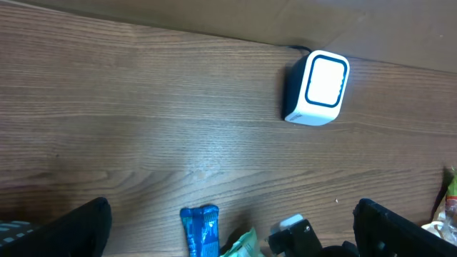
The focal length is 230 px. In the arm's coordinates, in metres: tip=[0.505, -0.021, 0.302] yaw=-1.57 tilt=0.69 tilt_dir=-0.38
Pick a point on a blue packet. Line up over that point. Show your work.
Blue packet: pixel (198, 218)
Where the gripper would land: (173, 180)
Gap right in the image ≈ 0.041 m
Gap up in the image ≈ -0.058 m
Image right, in the arm's axes = (cos(yaw), sin(yaw)) = (cos(-1.57), sin(-1.57)) = (0.001, -1.000)
Image up, in the arm's axes = (-sin(yaw), cos(yaw)) = (1.000, 0.001)
Move = gap right × image right + gap up × image up = 0.041 × (0.001, -1.000) + (-0.058) × (1.000, 0.001) = (-0.058, -0.041) m
New position = tip + move = (0.505, -0.021) + (-0.058, -0.041) = (0.447, -0.062) m
Distance to move = √((-0.058)² + (-0.041)²) = 0.071 m
Lined up already (within 0.02 m)? 0.071 ≥ 0.02, so no
